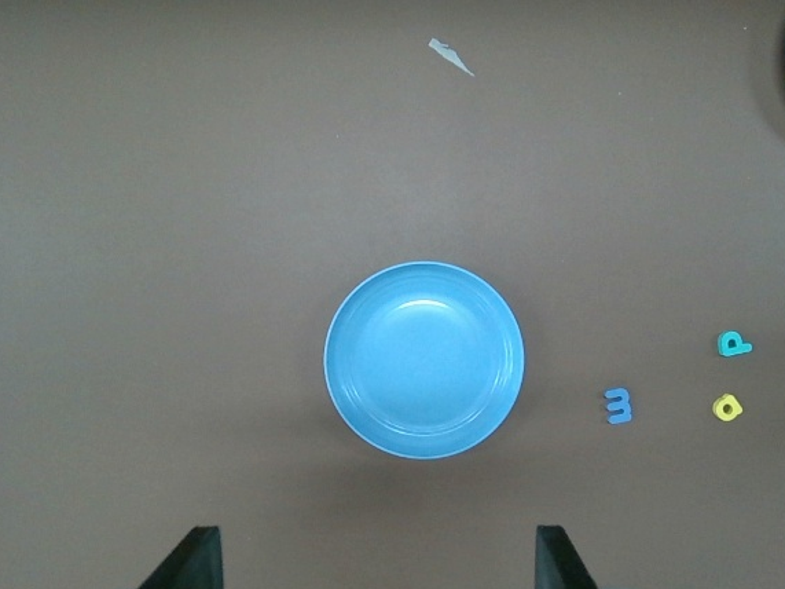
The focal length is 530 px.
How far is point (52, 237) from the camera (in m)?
0.54
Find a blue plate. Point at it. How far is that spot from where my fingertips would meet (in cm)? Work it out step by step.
Where the fingertips would meet: pixel (380, 537), depth ≈ 16.4 cm
Blue plate: pixel (425, 359), depth ≈ 55.0 cm
Forward = object depth - fingertip depth = 55.0 - 16.4 = 38.6 cm
Right of the fingertips ≈ 2.2 cm
Down from the fingertips ≈ -3.8 cm
Total distance = sqrt(forward^2 + right^2 + down^2) = sqrt(38.6^2 + 2.2^2 + (-3.8)^2) = 38.8 cm
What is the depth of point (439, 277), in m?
0.54
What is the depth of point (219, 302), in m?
0.55
